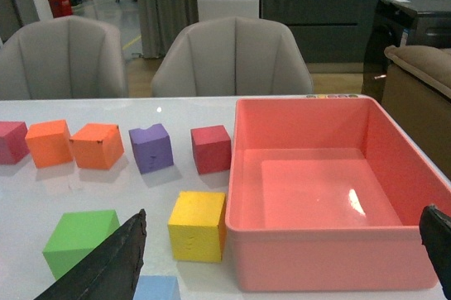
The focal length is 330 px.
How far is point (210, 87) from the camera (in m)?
1.07
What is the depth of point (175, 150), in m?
0.64
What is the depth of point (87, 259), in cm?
7.8
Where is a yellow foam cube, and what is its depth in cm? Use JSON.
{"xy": [196, 224], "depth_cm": 37.6}
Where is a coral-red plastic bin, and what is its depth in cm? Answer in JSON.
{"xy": [330, 188], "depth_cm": 52.9}
